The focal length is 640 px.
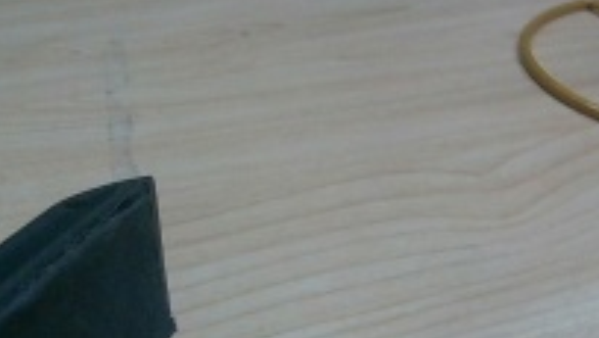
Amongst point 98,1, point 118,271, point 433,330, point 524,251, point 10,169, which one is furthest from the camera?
point 98,1

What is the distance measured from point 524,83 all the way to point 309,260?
0.470ft

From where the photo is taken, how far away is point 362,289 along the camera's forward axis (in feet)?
0.592

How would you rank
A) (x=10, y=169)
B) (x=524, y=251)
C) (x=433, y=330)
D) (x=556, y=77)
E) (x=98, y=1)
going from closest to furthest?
(x=433, y=330) → (x=524, y=251) → (x=10, y=169) → (x=556, y=77) → (x=98, y=1)

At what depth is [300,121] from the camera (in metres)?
0.262

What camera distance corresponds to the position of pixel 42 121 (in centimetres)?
27.8

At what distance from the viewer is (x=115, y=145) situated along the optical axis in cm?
25.9

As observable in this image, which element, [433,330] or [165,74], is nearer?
[433,330]

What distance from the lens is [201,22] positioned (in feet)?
1.180

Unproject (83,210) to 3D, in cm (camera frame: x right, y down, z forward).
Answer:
(-2.6, 0.5, 8.3)

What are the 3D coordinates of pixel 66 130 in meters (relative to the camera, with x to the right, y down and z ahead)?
(-0.090, -0.015, 0.271)

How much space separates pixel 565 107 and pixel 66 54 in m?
0.239

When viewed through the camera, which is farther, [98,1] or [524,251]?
[98,1]

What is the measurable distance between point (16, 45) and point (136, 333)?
30.0 cm

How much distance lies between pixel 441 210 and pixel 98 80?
0.177 metres

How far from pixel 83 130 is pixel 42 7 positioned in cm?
15.6

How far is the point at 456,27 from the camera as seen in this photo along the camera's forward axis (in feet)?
1.090

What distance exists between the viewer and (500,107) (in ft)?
0.854

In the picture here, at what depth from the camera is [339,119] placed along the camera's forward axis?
0.261 meters

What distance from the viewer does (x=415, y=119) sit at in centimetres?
25.7

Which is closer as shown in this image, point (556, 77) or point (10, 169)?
point (10, 169)

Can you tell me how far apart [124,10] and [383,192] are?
225mm

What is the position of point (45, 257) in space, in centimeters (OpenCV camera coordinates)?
(-2.6, 0.9, 7.1)
